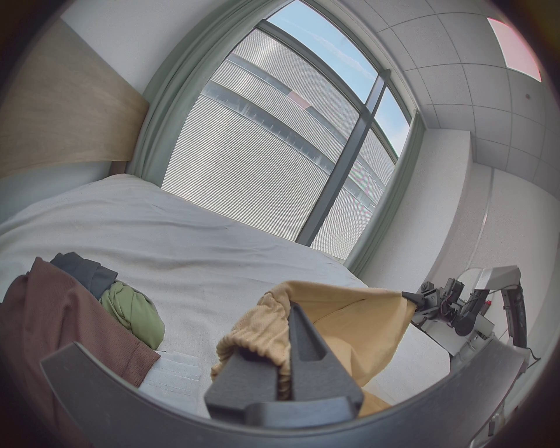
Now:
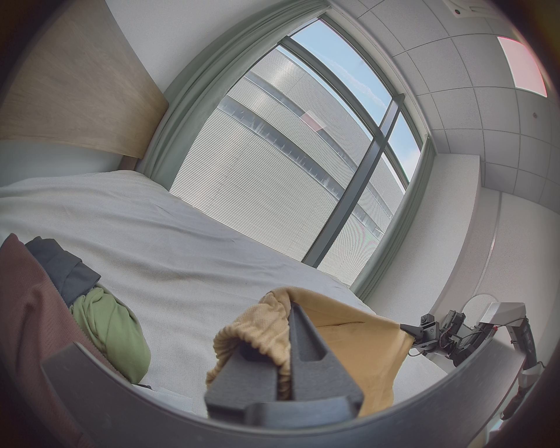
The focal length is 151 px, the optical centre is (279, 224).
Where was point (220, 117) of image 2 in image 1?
[204, 103]
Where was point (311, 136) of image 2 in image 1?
[299, 113]
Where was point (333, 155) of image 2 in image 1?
[321, 132]
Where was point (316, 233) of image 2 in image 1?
[309, 210]
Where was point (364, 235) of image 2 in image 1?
[356, 208]
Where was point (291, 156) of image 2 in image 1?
[278, 136]
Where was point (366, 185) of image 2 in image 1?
[356, 159]
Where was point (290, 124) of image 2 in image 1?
[275, 104]
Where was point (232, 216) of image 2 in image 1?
[225, 201]
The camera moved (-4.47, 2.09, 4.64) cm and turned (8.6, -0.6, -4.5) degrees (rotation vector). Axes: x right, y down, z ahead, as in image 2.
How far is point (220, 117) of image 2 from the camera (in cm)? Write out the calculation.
Match in image 1: (204, 103)
Lens distortion: too large to triangulate
Depth ≈ 88.8 cm
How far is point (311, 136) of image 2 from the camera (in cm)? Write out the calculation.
Match in image 1: (299, 113)
Lens distortion: too large to triangulate
Depth ≈ 116.8 cm
